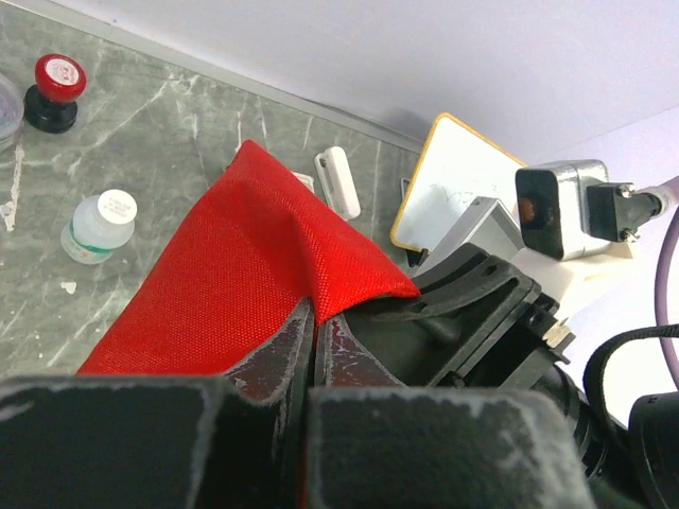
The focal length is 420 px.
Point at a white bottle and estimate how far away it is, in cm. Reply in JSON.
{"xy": [100, 227], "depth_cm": 32.3}
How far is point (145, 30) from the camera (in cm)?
47.6
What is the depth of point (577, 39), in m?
0.554
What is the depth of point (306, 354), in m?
0.096
